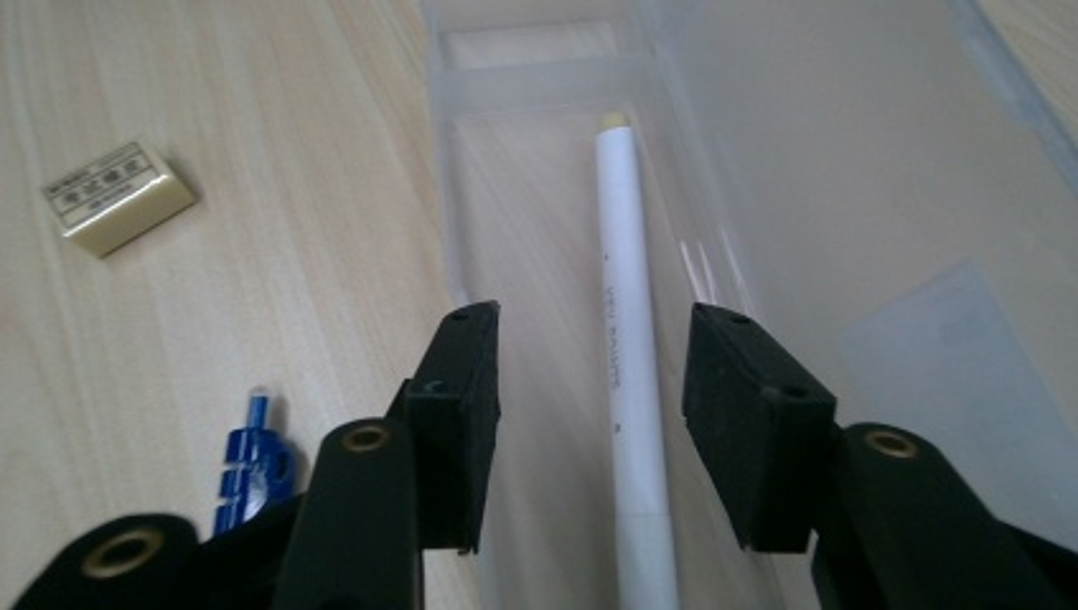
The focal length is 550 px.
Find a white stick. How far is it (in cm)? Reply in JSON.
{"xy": [641, 504], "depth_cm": 12.6}
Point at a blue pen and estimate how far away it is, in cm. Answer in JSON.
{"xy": [260, 463], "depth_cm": 13.1}
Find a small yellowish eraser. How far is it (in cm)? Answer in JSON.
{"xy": [120, 194], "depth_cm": 15.6}
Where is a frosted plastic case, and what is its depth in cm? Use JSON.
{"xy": [863, 204], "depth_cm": 10.8}
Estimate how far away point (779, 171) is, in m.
0.13
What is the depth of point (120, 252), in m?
0.16
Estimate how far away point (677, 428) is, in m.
0.15
